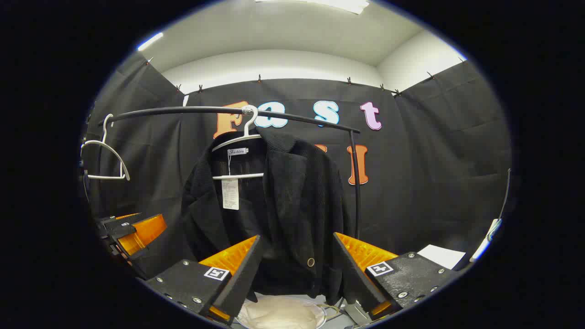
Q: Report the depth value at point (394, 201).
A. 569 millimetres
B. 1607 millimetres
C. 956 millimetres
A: C
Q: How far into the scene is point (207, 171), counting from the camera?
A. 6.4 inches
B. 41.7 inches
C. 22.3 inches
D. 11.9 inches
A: D
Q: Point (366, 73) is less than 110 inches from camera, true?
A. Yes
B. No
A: A
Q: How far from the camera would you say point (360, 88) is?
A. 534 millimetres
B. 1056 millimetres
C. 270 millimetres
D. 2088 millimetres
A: B
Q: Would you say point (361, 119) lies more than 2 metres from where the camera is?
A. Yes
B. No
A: B
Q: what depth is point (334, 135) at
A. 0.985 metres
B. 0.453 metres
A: A
